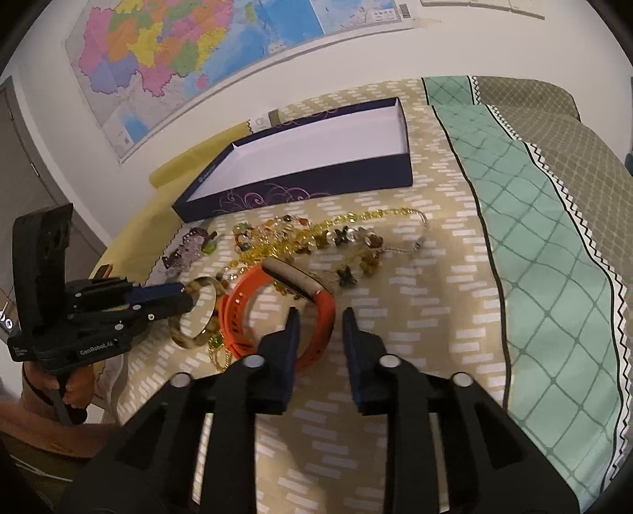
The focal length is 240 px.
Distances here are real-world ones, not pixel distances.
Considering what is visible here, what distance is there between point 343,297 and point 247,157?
0.33m

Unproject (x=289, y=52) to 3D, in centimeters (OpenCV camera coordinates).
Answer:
(-5.4, -36.4, 32.5)

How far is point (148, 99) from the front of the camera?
41.9cm

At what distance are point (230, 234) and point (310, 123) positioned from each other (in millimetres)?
222

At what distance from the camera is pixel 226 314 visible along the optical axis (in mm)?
138

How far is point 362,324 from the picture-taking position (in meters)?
0.13

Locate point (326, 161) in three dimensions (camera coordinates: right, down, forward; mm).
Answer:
(9, -106, 264)

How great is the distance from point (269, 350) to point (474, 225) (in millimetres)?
145

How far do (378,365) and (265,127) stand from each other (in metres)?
0.48

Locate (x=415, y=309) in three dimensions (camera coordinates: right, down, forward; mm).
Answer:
(51, 29, 120)

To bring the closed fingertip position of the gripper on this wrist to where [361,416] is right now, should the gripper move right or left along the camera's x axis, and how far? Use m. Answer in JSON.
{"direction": "right", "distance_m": 0.019}

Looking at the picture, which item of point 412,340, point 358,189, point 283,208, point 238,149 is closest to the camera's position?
point 412,340

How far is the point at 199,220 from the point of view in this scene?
29.3 centimetres

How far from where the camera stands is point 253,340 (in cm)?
14.4

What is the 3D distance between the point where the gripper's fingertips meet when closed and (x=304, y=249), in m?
0.07

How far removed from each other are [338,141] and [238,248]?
18.8 centimetres

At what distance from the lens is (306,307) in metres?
0.15

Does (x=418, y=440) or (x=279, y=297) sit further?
(x=279, y=297)

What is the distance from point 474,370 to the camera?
0.09 meters

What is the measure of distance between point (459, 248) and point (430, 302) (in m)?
0.04

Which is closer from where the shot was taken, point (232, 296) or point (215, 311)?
point (232, 296)

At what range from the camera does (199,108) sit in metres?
0.44

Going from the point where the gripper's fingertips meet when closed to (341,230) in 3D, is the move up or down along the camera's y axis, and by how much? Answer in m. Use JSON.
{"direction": "up", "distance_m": 0.055}

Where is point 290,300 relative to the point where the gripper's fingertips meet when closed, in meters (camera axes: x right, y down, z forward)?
(-0.019, -0.007, 0.026)

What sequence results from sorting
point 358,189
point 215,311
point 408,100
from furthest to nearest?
point 408,100, point 358,189, point 215,311

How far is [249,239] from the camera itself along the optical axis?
21.7cm
